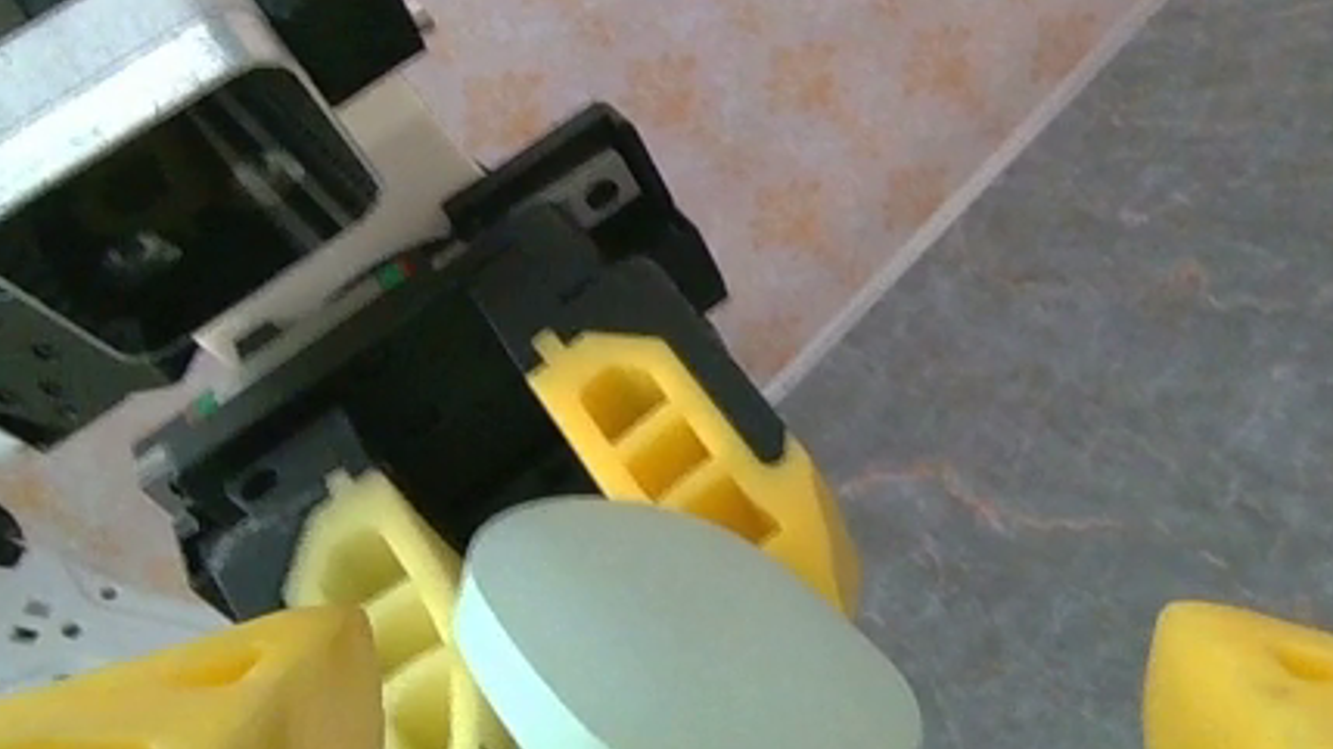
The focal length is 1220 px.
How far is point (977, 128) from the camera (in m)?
0.83
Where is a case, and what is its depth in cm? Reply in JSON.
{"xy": [688, 697], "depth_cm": 12.2}
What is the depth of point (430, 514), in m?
0.20
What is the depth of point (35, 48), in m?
0.14
